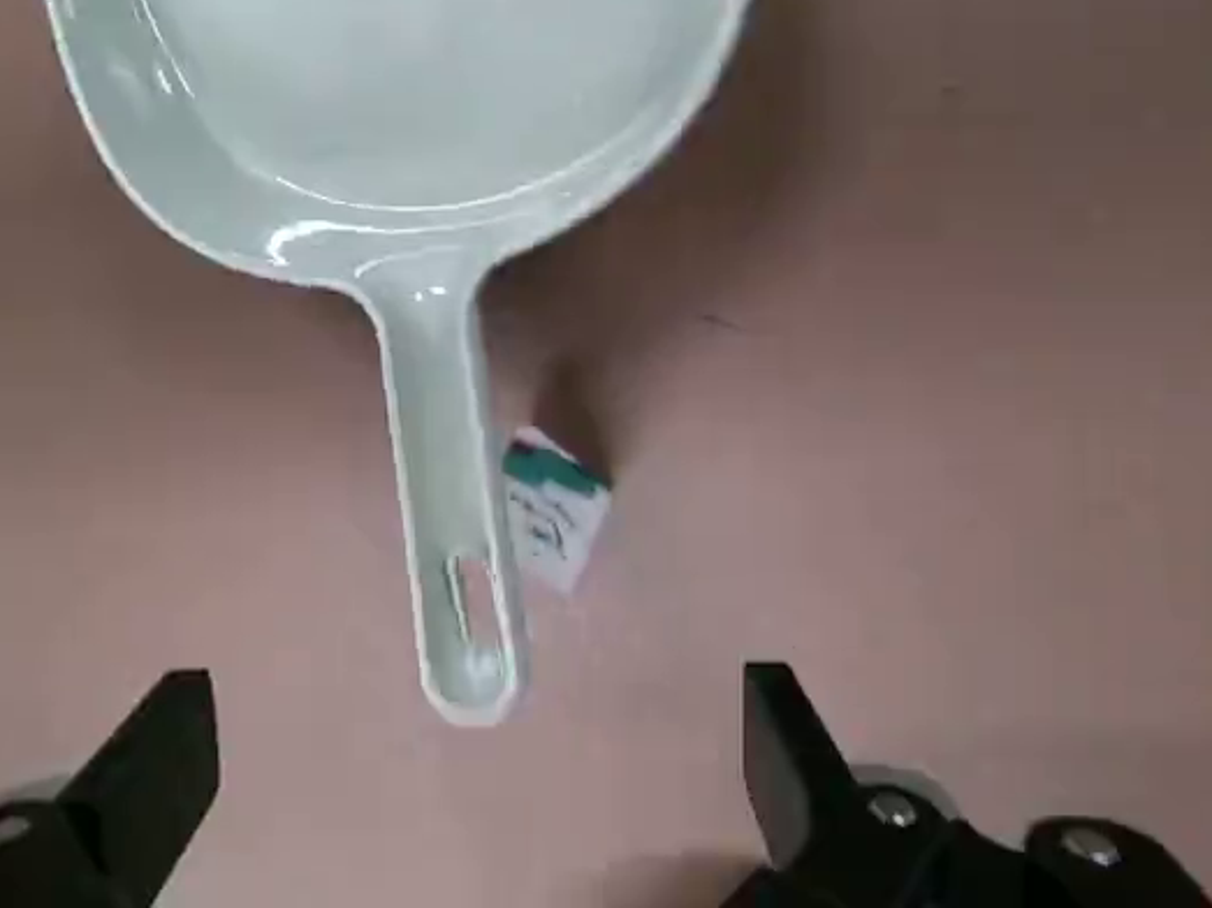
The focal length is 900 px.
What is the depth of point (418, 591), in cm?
26.1
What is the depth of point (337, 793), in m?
0.40
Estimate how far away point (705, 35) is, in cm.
27.1
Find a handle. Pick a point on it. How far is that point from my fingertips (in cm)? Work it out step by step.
Where the fingertips would meet: pixel (486, 670), depth ≈ 15.6 cm
Handle: pixel (453, 503), depth ≈ 26.7 cm
Ahead = object depth − fingertip depth = 26.7 − 15.6 = 11.1 cm
Right of the fingertips ≈ -1.6 cm
Down from the fingertips ≈ -1.1 cm
Straight-line distance = √(ahead² + right² + down²) = √(11.1² + (-1.6)² + (-1.1)²) = 11.3 cm
